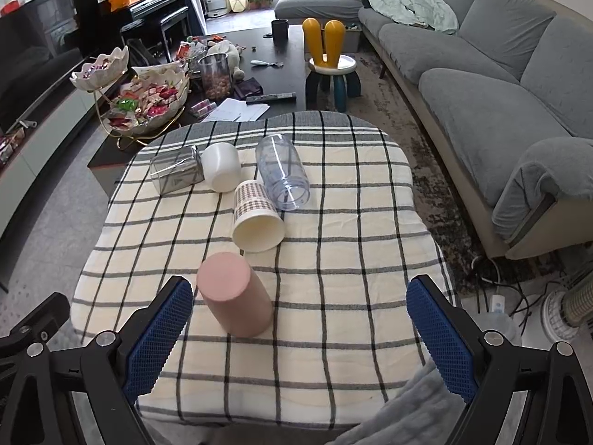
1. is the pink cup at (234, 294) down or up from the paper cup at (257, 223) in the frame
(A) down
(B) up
A
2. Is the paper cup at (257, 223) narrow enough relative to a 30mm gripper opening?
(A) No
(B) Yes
A
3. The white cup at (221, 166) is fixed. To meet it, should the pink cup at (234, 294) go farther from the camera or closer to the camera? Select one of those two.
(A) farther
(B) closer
A
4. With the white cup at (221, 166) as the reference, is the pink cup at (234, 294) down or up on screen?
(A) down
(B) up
A
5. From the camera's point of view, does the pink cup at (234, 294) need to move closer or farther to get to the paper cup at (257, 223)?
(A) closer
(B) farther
B
